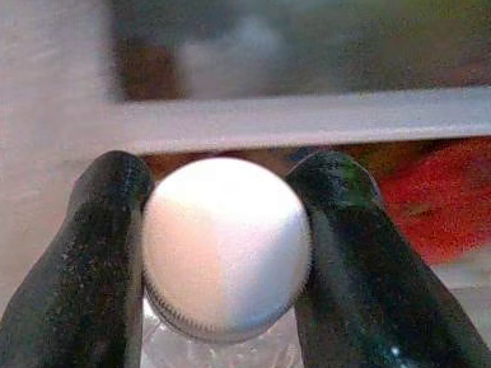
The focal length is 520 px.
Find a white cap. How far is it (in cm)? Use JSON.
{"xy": [224, 229], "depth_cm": 8.1}
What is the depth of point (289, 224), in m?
0.081
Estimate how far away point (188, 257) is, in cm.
8.0
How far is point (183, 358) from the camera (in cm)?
9.7
